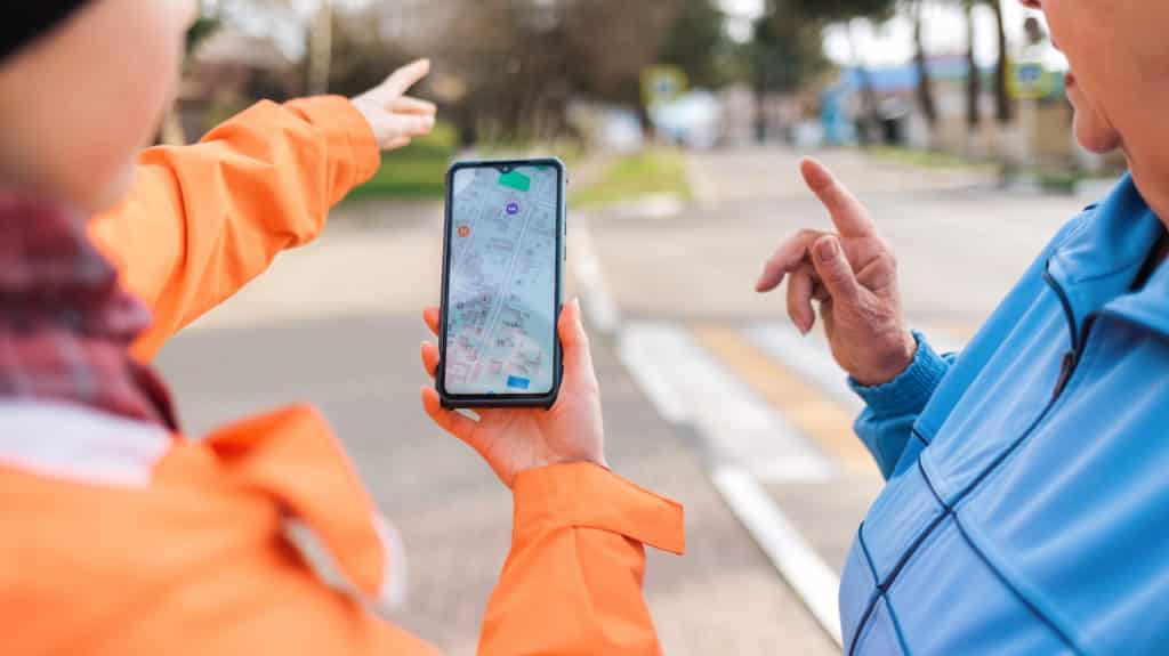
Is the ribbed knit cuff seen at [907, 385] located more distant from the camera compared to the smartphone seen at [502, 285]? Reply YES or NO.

YES

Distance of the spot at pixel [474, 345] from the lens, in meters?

The spot at pixel [474, 345] sits about 1.285m away.

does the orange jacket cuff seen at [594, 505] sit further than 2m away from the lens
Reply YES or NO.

NO

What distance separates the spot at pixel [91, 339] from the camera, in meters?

Around 0.883m.

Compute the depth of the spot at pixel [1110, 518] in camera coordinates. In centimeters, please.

I'd say 109.0cm.

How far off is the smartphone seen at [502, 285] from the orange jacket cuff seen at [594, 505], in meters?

Close to 0.224m.

